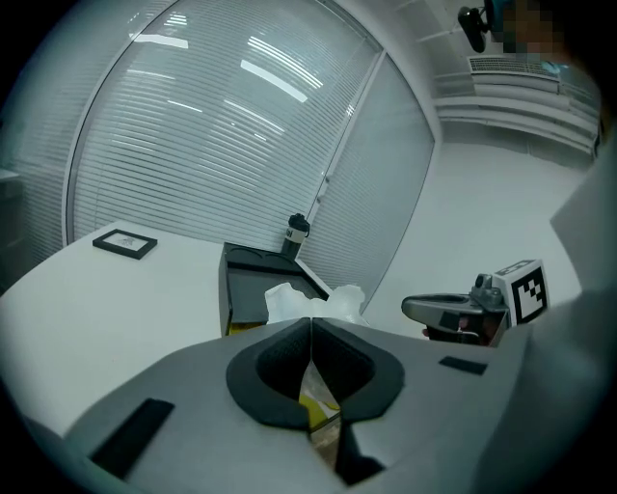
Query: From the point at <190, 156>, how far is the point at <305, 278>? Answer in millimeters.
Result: 534
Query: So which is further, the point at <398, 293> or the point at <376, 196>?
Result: point at <398, 293>
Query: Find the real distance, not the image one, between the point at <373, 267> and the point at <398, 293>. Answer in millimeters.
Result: 391
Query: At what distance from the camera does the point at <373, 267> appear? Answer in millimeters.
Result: 1162
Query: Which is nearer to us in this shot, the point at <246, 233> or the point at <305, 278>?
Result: point at <305, 278>
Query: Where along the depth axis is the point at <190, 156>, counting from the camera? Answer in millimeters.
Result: 353
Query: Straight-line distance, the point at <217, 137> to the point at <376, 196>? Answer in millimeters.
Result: 893
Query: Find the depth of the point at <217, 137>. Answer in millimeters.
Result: 372
